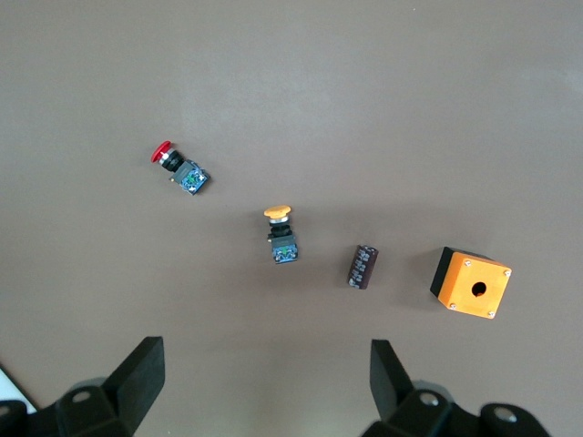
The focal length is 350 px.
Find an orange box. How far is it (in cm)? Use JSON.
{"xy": [470, 281], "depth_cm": 48.7}
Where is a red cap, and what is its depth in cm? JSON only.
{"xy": [167, 145], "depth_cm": 48.3}
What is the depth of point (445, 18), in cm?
47.7
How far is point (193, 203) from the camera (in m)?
0.521
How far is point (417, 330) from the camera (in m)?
0.568
